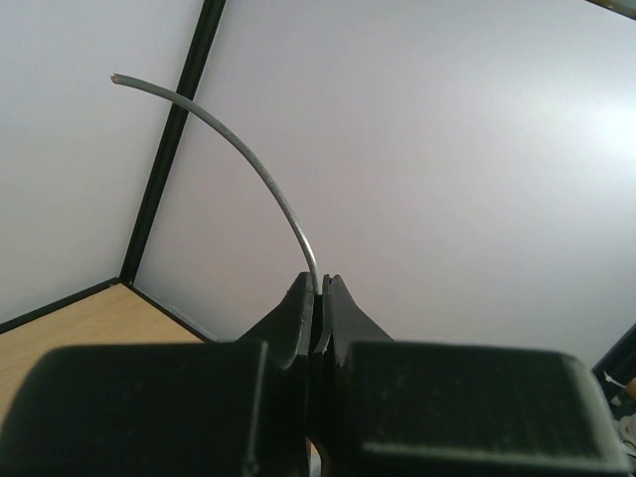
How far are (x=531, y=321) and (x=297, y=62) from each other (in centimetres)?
68.3

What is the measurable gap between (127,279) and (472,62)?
950 mm

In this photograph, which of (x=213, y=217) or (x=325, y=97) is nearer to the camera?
(x=325, y=97)

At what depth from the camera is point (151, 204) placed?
3.136 feet

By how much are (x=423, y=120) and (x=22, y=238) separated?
76.5 centimetres

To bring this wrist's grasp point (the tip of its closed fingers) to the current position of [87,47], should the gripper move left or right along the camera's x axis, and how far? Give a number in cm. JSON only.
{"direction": "left", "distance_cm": 36.7}

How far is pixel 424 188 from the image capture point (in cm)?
74.8

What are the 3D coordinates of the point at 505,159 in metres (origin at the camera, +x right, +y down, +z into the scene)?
(0.334, -0.143, 0.691)

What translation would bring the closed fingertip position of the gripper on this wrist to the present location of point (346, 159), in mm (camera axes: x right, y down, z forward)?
(62, -179, 635)

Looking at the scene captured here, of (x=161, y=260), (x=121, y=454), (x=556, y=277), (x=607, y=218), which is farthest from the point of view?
(x=161, y=260)

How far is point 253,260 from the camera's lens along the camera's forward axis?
91.5cm

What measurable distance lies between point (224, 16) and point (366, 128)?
38.5cm

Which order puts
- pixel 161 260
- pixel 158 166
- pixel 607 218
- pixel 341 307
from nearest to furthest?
1. pixel 341 307
2. pixel 607 218
3. pixel 158 166
4. pixel 161 260

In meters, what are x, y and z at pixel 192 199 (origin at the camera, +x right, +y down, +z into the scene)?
(-0.303, -0.097, 0.932)

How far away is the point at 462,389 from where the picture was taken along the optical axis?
1.25 inches

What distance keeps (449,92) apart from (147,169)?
2.229ft

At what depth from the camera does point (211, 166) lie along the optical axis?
35.19 inches

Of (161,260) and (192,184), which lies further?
(161,260)

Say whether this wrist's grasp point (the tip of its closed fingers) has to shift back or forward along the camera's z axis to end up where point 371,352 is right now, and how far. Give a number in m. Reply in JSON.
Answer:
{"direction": "back", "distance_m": 0.115}

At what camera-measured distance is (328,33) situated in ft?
2.43

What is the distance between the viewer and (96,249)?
2.939 ft

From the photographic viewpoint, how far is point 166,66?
79.3 centimetres

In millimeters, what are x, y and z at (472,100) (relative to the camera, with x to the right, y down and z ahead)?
(273, -246, 687)

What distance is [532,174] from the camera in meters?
0.68

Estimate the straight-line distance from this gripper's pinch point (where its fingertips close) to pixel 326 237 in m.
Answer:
0.69

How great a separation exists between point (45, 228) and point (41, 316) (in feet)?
0.66
